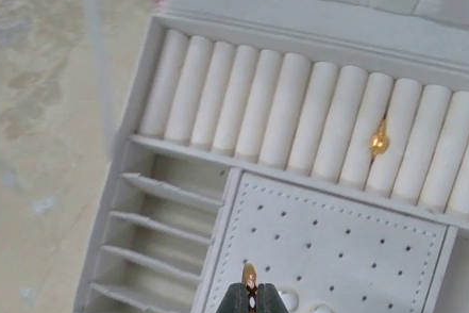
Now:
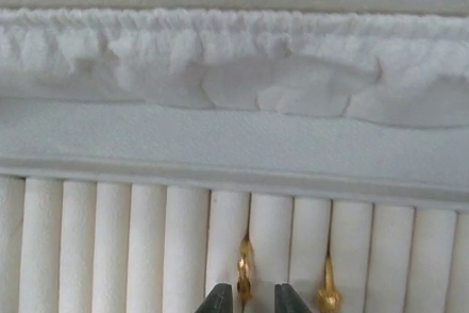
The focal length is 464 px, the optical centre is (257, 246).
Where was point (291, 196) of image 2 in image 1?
[368, 71]
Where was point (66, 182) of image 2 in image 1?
[218, 43]
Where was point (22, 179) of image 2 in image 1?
[189, 37]
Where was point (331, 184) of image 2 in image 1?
[396, 58]
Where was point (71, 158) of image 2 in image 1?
[229, 20]
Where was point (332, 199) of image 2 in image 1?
[395, 77]
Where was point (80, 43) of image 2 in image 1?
out of view
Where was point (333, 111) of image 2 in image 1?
[407, 6]
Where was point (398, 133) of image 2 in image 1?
[448, 29]
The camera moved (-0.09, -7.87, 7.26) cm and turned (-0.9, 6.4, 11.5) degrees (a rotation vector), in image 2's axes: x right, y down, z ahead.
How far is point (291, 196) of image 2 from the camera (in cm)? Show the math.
Same point in image 1: (368, 71)
Lens distortion: small
With the camera's turn undone = (368, 71) rotated by (0.9, -6.4, -11.5) degrees = (278, 52)
Parallax in y = 52 − 196 = -144 px
Pixels from centre = 52 − 246 = -194 px
Depth = (focal length × move down − pixels from centre × move ahead) / parallax = (464 × (-7.87) − (-194) × 7.26) / (-144) = (-3651.68 − (-1408.44)) / (-144) = -2243.24 / (-144) = 15.6 cm
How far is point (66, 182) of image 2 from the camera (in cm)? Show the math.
Same point in image 1: (218, 43)
Lens distortion: small
With the camera's turn undone = (218, 43) rotated by (0.9, -6.4, -11.5) degrees = (123, 47)
Parallax in y = 47 − 182 = -135 px
Pixels from centre = 47 − 246 = -199 px
Depth = (focal length × move down − pixels from centre × move ahead) / parallax = (464 × (-7.87) − (-199) × 7.26) / (-135) = (-3651.68 − (-1444.74)) / (-135) = -2206.94 / (-135) = 16.3 cm
